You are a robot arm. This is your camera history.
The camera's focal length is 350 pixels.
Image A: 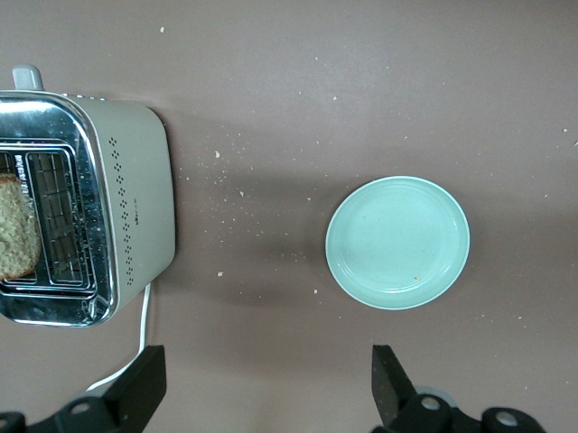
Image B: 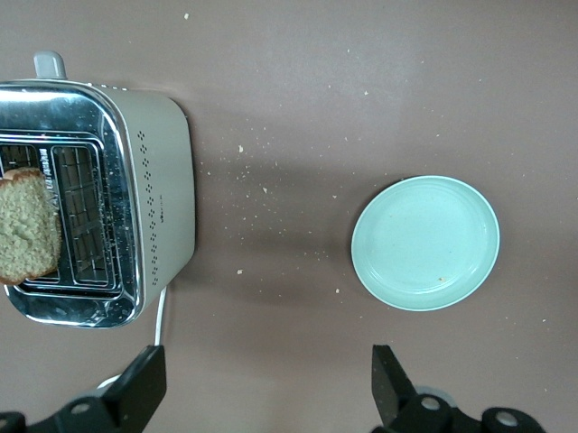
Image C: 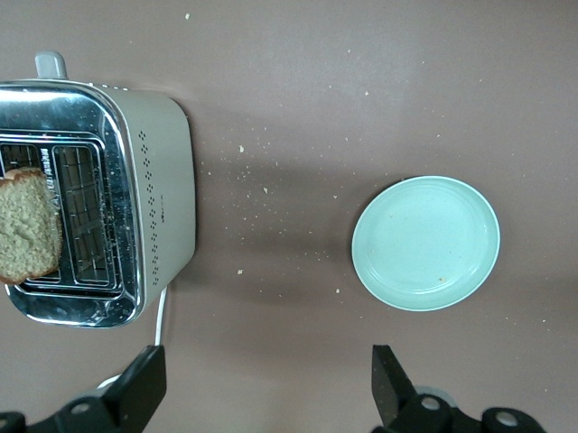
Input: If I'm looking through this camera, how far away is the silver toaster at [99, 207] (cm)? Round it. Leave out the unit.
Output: 33
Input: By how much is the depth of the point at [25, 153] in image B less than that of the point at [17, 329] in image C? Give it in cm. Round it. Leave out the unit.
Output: 26
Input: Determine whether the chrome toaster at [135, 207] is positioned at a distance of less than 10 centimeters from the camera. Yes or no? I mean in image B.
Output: No
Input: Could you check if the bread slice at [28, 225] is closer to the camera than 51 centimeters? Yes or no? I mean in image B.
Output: Yes
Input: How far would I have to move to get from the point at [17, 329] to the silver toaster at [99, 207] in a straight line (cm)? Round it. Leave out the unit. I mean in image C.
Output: 45
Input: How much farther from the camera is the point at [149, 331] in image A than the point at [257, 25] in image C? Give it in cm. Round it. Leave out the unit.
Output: 15
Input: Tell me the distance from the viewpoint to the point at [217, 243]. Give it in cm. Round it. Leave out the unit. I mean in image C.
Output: 53
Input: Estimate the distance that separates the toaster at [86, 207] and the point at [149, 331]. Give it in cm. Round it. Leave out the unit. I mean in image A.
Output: 32
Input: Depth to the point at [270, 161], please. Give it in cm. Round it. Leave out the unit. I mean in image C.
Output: 48
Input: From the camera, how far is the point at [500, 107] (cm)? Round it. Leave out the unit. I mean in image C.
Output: 44
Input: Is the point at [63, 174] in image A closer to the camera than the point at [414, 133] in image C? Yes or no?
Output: Yes
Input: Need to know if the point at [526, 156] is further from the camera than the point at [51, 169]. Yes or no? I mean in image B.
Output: Yes
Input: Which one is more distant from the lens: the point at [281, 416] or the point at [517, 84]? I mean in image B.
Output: point at [281, 416]
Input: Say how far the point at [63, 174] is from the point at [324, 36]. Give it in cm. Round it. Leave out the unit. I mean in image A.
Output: 35
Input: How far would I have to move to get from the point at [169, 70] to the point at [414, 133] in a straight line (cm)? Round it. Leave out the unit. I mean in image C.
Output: 33
